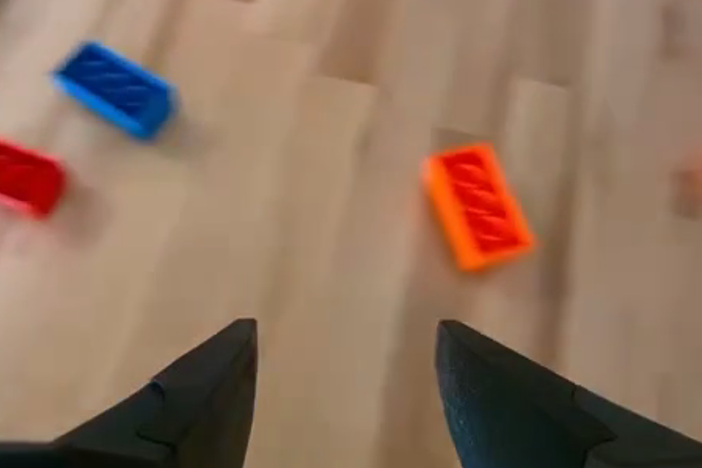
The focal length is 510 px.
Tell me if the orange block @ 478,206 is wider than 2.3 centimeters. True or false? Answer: true
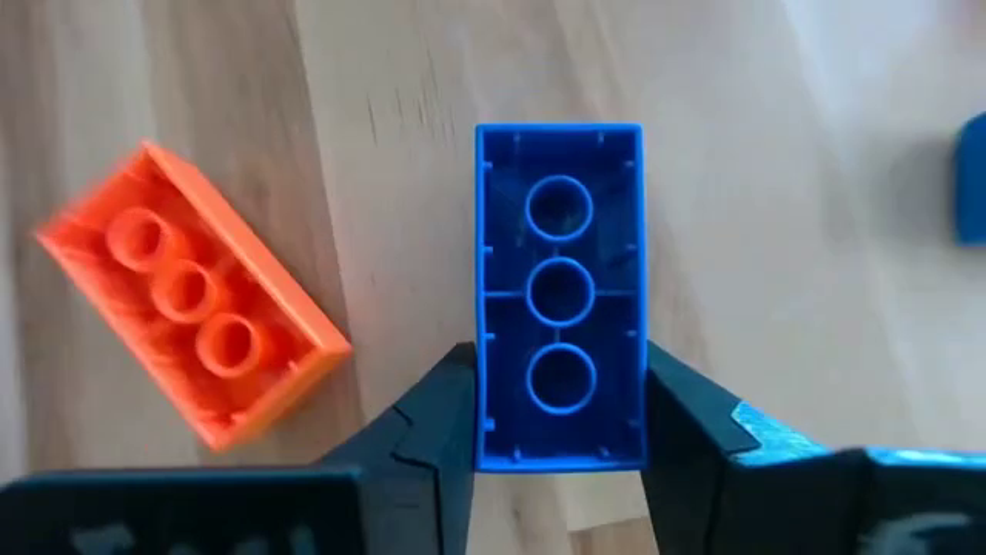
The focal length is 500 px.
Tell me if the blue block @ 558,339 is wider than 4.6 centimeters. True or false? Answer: false
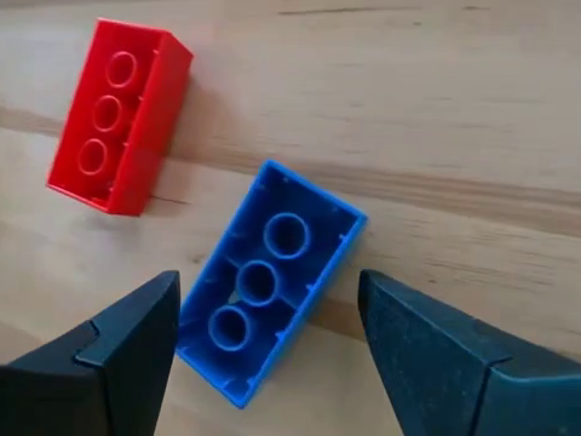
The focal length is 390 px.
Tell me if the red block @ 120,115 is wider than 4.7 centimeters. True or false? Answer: false
